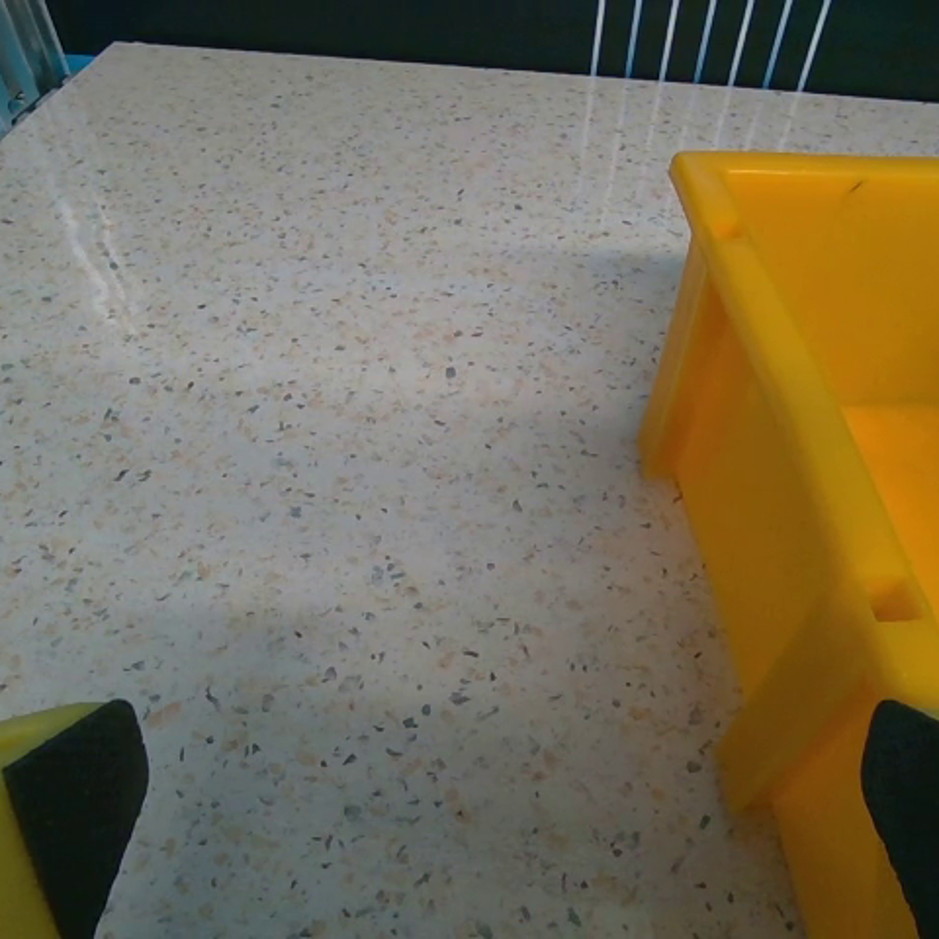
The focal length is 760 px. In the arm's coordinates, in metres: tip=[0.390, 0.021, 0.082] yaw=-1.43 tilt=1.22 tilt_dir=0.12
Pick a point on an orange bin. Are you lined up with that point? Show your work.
Orange bin: pixel (883, 419)
Spot straight below the gripper: (485, 901)
Gap right in the image ≈ 0.120 m
Gap up in the image ≈ 0.134 m
Image right, in the arm's axes = (cos(yaw), sin(yaw)) = (cos(-1.43), sin(-1.43)) = (0.140, -0.990)
Image up, in the arm's axes = (-sin(yaw), cos(yaw)) = (0.990, 0.140)
Move = gap right * image right + gap up * image up = 0.120 * (0.140, -0.990) + 0.134 * (0.990, 0.140) = (0.149, -0.100) m
New position = tip + move = (0.390, 0.021) + (0.149, -0.100) = (0.539, -0.079) m
Length of the move = sqrt(0.149^2 + (-0.100)^2) = 0.179 m
Lined up (within 0.02 m)? 0.179 >= 0.02, so no
